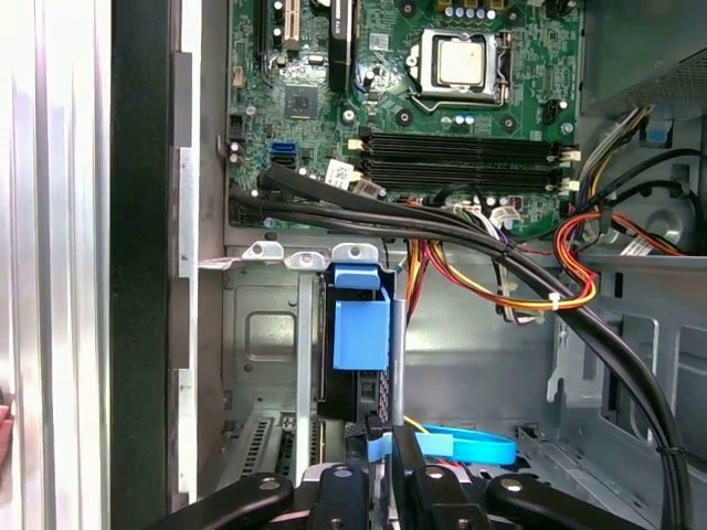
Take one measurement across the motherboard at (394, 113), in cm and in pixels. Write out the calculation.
True size ≈ 24.5 cm
Endpoints: (229, 111), (575, 117)
Apparent size = √((575 − 229)² + (117 − 111)²) = 346 px
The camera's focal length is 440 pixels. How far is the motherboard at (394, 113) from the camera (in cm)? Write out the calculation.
Depth = focal length × true size ÷ apparent size = 440 × 24.5 ÷ 346 = 31.2 cm
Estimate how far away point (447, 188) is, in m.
0.28
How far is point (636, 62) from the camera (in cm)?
26.5
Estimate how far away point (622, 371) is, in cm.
21.8
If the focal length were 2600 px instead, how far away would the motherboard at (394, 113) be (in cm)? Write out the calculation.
Depth = focal length × true size ÷ apparent size = 2600 × 24.5 ÷ 346 = 184.1 cm
